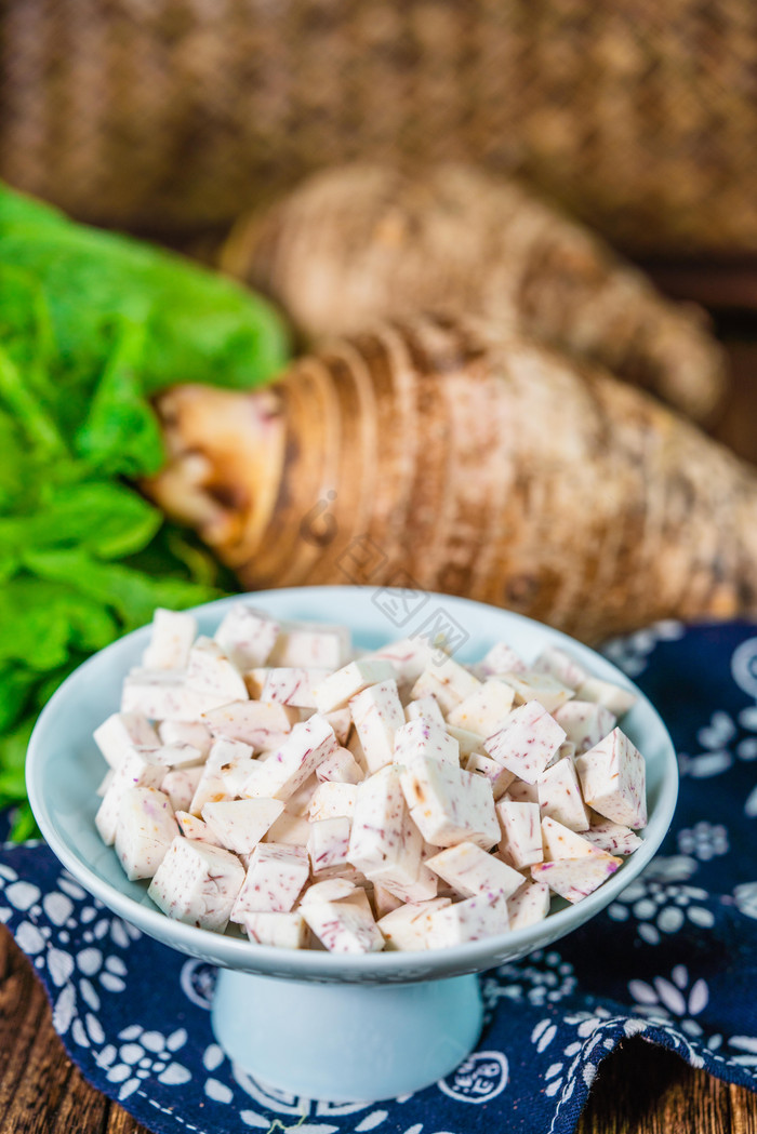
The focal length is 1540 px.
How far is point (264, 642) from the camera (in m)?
0.403
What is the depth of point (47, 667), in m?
0.465
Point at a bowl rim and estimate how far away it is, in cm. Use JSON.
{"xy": [317, 957], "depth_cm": 32.6}
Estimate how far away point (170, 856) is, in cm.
35.2
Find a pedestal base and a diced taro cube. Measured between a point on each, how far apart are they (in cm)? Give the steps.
Pedestal base: at (346, 1032), depth ≈ 37.3 cm
Diced taro cube: at (615, 781), depth ≈ 35.6 cm
Offset across the image ≈ 8.9 cm
Depth offset = 37.3 - 35.6 = 1.7 cm
Distance = √(offset across the image² + depth offset²) = √(8.9² + 1.7²) = 9.1 cm
